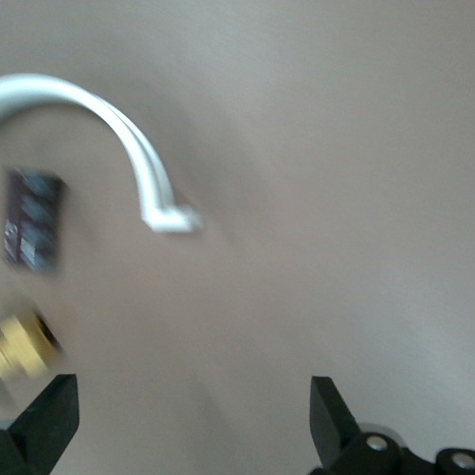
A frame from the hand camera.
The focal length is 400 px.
How big is the dark brown cylindrical capacitor along its longest side?
=> 6.1 cm
Need depth of the dark brown cylindrical capacitor from the camera.
=> 24.5 cm
